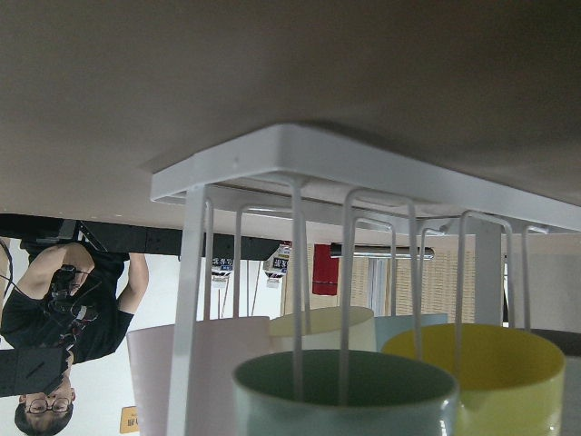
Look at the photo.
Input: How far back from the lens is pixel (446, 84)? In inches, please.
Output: 3.8
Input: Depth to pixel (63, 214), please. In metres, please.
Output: 0.583
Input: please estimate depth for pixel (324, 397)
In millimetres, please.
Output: 174
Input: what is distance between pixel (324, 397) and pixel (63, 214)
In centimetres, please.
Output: 53.0
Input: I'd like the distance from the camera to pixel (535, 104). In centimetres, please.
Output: 10.3
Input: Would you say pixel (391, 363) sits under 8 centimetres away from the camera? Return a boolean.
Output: False
